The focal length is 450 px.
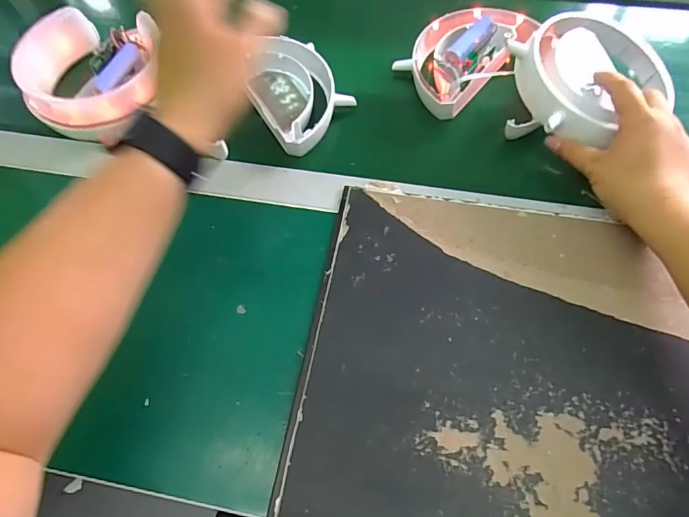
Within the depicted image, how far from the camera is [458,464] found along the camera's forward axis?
31.5cm

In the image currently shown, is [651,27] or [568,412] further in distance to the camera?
[651,27]

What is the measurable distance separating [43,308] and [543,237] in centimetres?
37.0

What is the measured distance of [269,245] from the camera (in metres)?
0.39

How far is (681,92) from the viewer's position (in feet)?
1.53

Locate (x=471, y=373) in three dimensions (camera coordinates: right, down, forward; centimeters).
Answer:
(9.7, 8.8, 34.1)

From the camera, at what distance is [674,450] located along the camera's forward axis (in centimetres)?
30.9

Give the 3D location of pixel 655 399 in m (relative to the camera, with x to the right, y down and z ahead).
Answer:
(0.228, 0.103, 0.326)

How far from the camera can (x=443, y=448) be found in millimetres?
319

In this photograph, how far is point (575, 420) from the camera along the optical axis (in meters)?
0.32

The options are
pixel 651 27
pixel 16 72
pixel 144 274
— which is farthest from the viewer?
pixel 651 27

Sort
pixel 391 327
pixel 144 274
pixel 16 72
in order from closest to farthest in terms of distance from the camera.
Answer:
pixel 144 274, pixel 391 327, pixel 16 72

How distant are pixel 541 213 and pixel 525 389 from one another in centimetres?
15.6

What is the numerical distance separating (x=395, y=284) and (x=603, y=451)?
0.623 feet

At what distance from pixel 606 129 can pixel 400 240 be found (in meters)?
0.20

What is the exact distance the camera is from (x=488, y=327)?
356 millimetres

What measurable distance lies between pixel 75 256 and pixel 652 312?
1.365ft

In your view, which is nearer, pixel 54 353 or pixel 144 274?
pixel 54 353

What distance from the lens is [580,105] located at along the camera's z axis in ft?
1.29

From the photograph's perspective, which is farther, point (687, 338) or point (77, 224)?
point (687, 338)

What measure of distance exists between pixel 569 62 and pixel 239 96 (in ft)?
0.99

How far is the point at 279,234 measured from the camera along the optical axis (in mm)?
398

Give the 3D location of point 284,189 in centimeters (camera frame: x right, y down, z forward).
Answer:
(-5.3, -6.2, 40.5)
